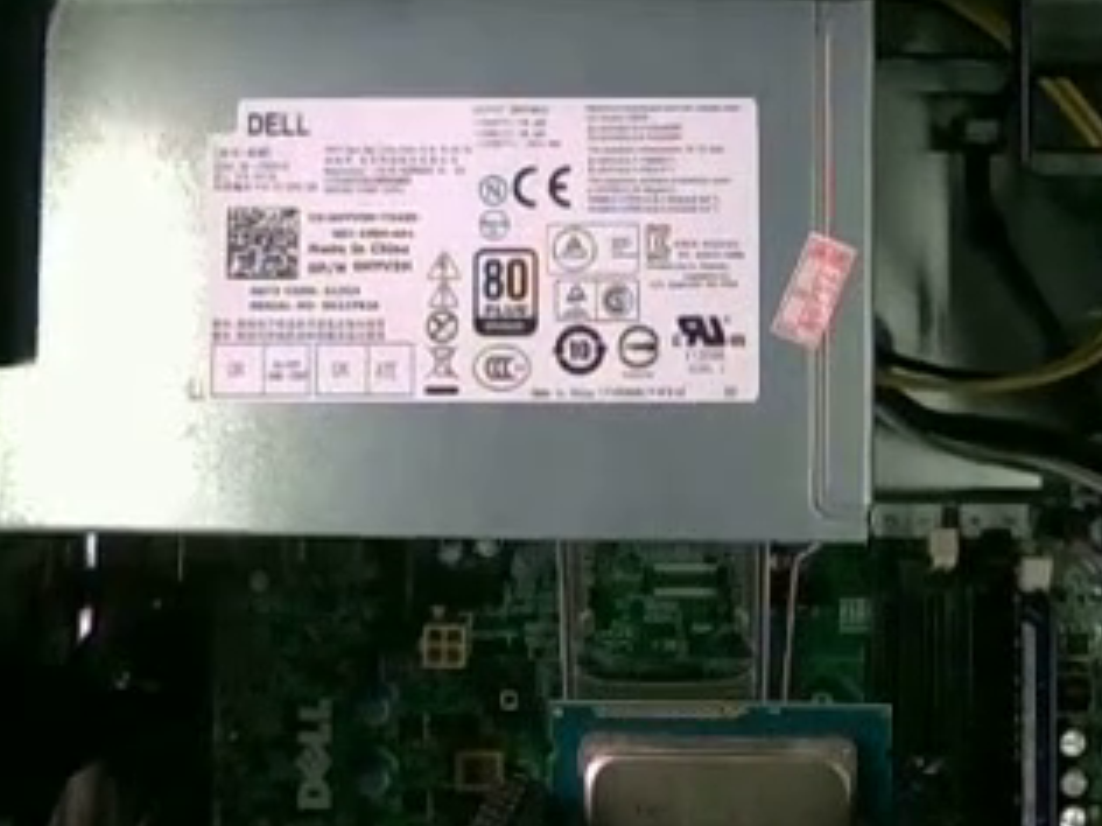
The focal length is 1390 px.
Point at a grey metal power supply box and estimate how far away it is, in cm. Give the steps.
Location: (418, 257)
Opposite edges: (43, 255), (837, 255)
Span in the image = 837 - 43 = 794 px
True span ~ 11.1 cm
Distance from the camera = focal length * true span / span in the image = 1390 * 11.1 / 794 = 19.4 cm
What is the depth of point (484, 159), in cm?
19.4
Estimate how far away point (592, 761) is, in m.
0.149
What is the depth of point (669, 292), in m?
0.193
